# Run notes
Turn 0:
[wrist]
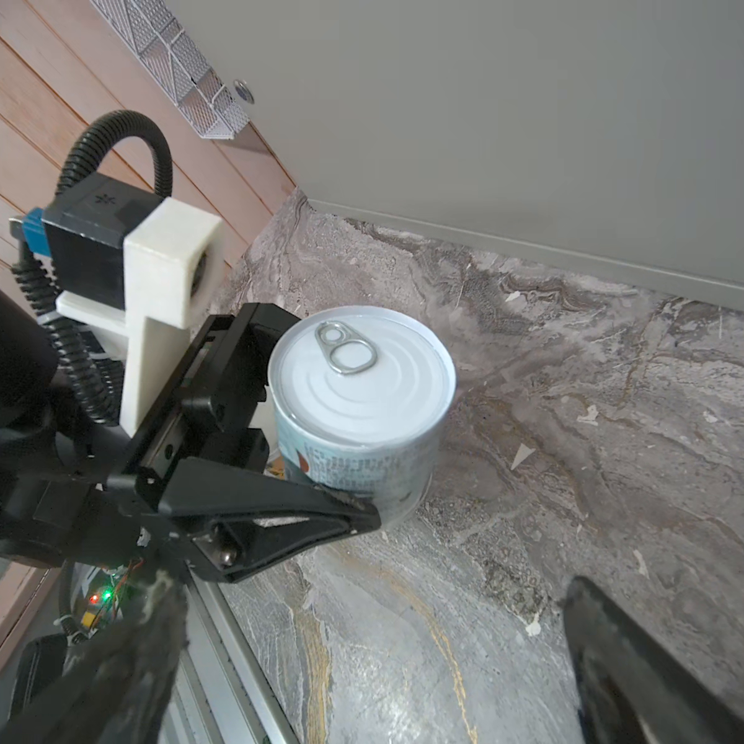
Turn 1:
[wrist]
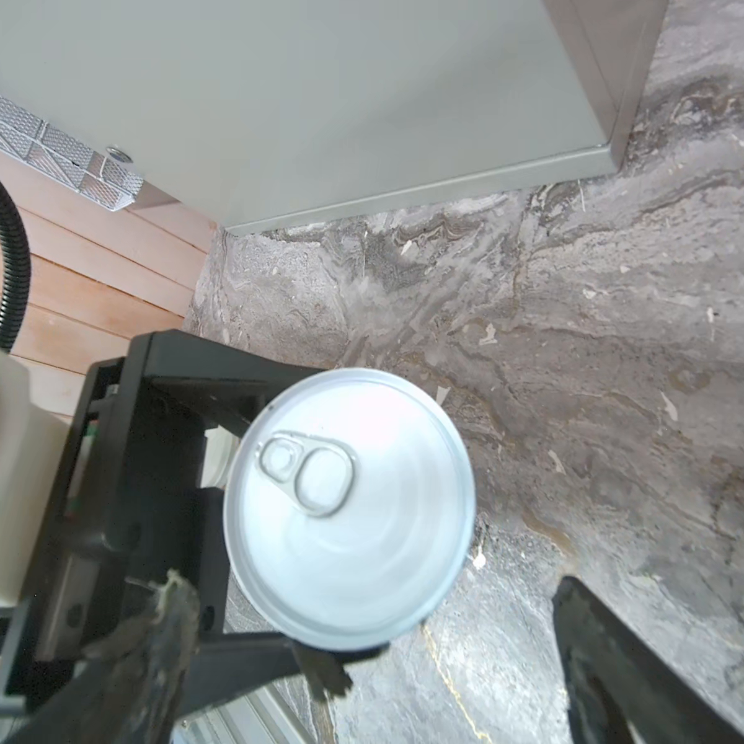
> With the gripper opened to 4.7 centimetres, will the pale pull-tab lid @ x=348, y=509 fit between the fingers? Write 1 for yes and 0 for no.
0
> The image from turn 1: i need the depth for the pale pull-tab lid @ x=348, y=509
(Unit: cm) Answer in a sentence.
It's about 12.4 centimetres away.
